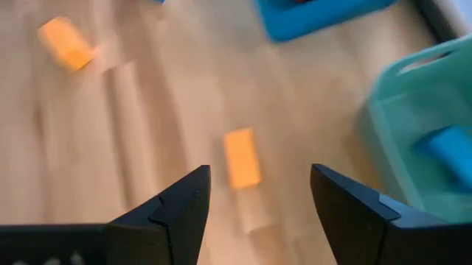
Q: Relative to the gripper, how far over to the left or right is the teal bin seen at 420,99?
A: The side-to-side move that centers the gripper on the teal bin seen at 420,99 is 196 mm to the right.
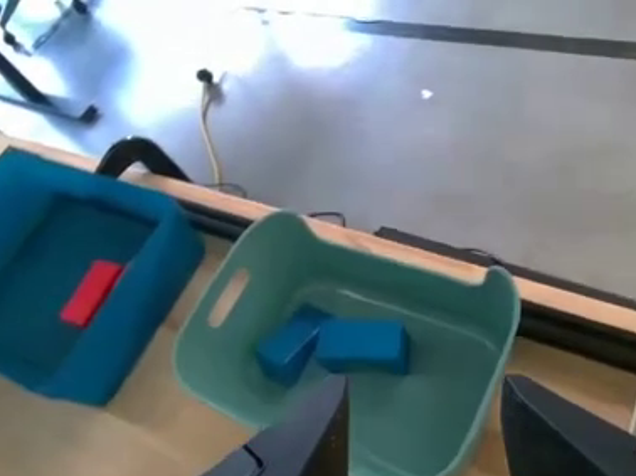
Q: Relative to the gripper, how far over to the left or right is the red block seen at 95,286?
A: The side-to-side move that centers the gripper on the red block seen at 95,286 is 262 mm to the left.
